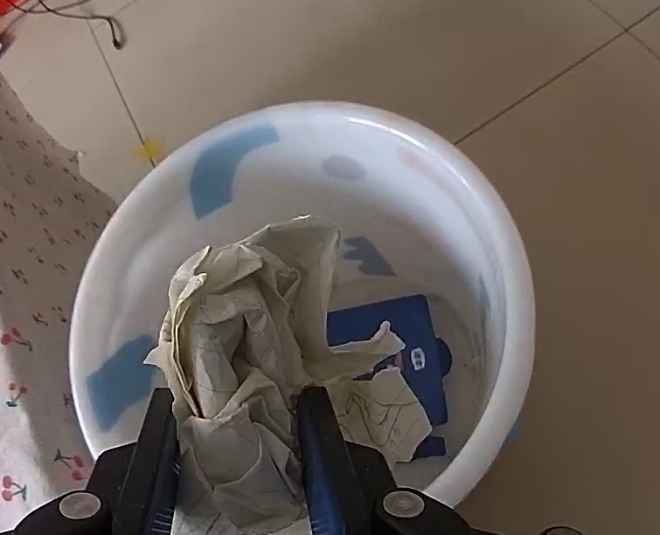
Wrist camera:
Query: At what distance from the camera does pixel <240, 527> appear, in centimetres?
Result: 9.7
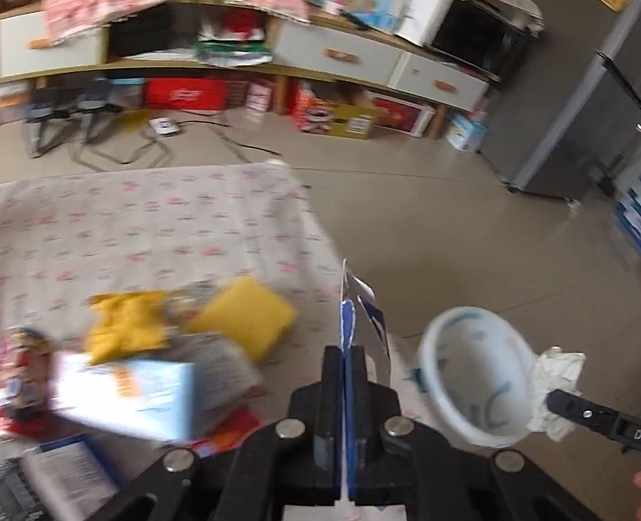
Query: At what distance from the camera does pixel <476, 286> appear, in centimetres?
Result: 97.1
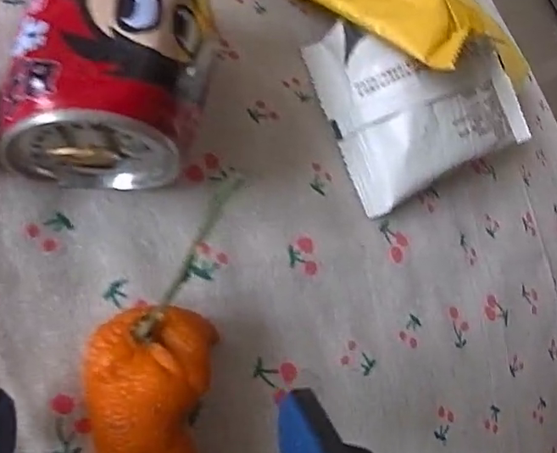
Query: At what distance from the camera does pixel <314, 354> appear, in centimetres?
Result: 16.9
